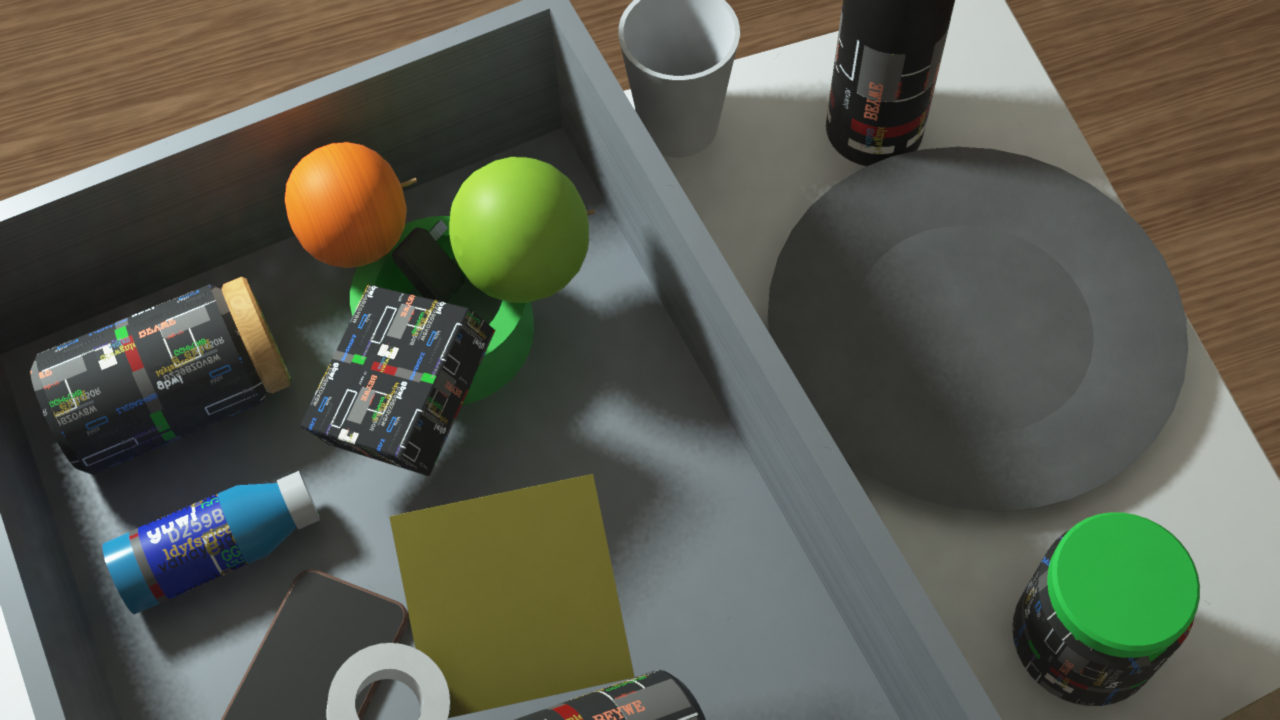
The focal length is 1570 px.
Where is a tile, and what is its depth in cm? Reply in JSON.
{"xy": [514, 594], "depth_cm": 77.7}
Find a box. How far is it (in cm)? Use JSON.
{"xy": [398, 378], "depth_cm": 84.0}
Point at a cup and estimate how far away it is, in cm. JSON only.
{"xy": [679, 52], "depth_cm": 100.4}
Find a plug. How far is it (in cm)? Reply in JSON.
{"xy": [429, 264], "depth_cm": 90.8}
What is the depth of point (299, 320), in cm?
96.1
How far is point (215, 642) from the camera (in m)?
0.87
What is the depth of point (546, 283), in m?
0.86
